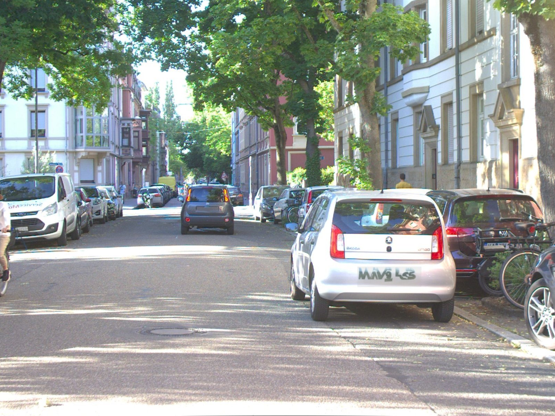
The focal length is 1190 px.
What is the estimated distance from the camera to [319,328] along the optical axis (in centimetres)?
1292

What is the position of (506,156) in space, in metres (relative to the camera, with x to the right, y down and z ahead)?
(5.44, -1.22, 28.17)

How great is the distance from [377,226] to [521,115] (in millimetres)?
13774

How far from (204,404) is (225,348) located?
2.79 meters

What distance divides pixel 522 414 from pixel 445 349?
3.34m

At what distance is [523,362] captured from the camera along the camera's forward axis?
10785 mm

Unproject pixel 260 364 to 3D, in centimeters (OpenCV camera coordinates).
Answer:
(-15, 133, 1012)

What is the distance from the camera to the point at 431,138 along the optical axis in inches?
1506

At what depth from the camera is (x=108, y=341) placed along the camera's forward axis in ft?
38.0

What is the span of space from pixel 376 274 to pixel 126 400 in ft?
15.9

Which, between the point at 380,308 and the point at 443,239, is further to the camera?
the point at 380,308

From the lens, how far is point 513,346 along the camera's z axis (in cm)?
1186

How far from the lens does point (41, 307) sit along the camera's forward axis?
15.1m

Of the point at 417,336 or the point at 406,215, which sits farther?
the point at 406,215

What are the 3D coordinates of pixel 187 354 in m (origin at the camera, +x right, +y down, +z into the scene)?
(-0.82, 1.32, 10.80)

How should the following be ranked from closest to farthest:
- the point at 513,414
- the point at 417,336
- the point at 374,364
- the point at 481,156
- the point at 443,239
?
the point at 513,414 → the point at 374,364 → the point at 417,336 → the point at 443,239 → the point at 481,156

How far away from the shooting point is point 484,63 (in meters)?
30.1

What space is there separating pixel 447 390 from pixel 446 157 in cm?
2751

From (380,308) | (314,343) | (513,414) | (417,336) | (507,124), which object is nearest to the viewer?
(513,414)

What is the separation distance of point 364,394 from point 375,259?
14.6 ft

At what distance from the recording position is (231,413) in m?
8.03

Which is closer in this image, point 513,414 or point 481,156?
point 513,414

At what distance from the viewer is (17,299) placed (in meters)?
16.1
